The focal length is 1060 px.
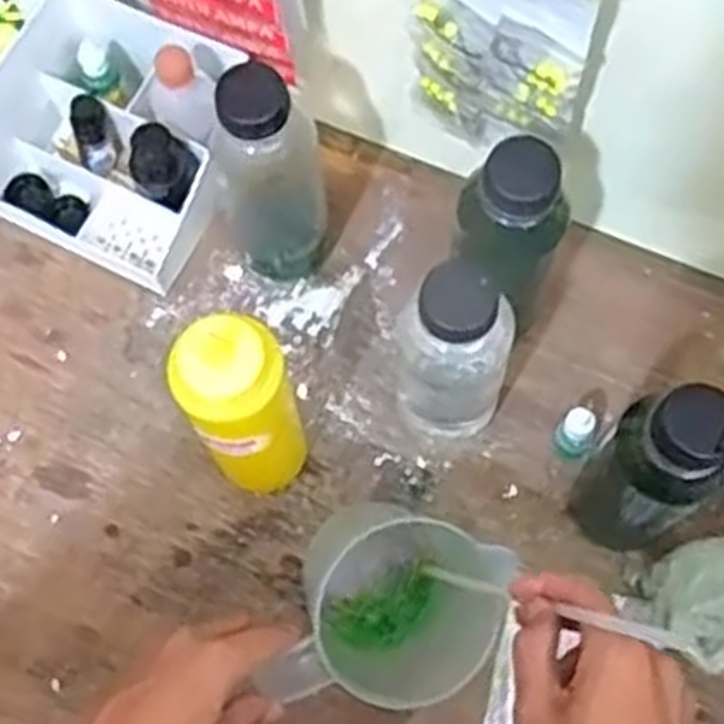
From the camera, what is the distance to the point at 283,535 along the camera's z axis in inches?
26.87

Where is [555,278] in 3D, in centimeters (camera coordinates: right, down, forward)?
(13.4, -5.8, 73.7)

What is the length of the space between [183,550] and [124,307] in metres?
0.174

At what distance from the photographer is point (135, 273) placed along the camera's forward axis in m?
0.737

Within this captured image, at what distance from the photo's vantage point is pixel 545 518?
67.8cm

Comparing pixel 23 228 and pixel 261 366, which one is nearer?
pixel 261 366

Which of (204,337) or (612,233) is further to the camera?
(612,233)

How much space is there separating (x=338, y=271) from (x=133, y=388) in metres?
0.161

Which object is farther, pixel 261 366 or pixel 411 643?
pixel 411 643

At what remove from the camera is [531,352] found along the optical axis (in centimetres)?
71.4

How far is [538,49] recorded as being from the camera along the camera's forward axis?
551mm

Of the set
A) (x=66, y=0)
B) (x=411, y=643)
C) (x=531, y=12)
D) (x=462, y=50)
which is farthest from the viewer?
(x=66, y=0)

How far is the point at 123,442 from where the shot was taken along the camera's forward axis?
2.311ft

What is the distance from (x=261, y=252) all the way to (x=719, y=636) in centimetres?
38.1

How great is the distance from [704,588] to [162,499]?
34.2cm

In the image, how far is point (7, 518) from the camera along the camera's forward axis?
2.258 ft

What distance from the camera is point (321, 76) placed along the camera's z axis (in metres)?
0.737

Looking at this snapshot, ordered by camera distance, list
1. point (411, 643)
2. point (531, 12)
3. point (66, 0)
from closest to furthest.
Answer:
point (531, 12), point (411, 643), point (66, 0)

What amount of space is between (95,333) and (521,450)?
0.981 ft

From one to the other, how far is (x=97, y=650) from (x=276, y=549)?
0.422 feet

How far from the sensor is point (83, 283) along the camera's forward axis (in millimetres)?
733

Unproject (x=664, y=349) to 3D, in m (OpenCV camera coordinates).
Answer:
(0.203, -0.009, 0.713)

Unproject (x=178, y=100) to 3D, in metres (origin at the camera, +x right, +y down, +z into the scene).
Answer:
(-0.113, -0.160, 0.659)
